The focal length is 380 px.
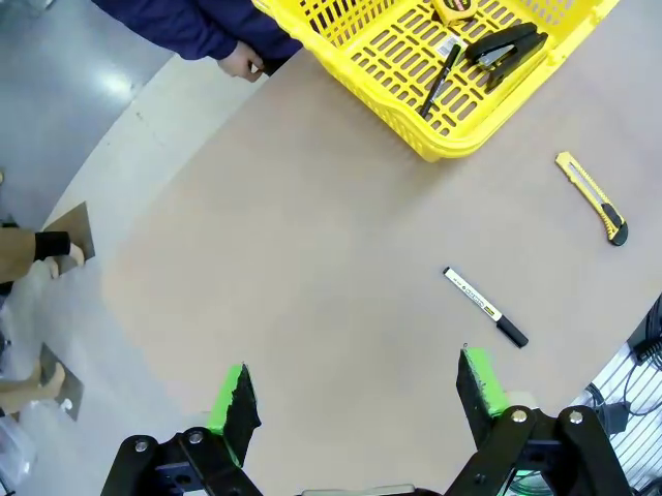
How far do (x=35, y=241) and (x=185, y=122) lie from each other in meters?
0.876

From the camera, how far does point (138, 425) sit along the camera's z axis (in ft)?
4.770

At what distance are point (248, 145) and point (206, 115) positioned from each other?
1.138m

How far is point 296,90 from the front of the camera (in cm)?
46.4

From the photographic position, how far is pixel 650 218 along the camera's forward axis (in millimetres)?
378

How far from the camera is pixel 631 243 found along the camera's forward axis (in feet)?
1.260

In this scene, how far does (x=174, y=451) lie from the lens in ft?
0.303

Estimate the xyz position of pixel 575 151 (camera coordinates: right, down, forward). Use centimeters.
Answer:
(31.8, -13.0, 40.1)

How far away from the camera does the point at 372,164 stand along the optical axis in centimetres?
44.6

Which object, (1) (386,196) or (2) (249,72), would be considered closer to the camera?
(1) (386,196)

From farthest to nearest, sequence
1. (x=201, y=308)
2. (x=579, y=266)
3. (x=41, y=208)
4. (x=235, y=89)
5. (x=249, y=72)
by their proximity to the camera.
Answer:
(x=41, y=208)
(x=235, y=89)
(x=249, y=72)
(x=201, y=308)
(x=579, y=266)

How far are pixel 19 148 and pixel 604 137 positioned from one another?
8.840 ft

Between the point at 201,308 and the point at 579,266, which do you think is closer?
the point at 579,266

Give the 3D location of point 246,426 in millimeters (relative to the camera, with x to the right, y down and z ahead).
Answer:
(-29, 62, 121)

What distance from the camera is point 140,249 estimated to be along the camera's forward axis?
497 millimetres

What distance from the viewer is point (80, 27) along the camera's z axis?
1665 millimetres

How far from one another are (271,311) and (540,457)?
1.315ft
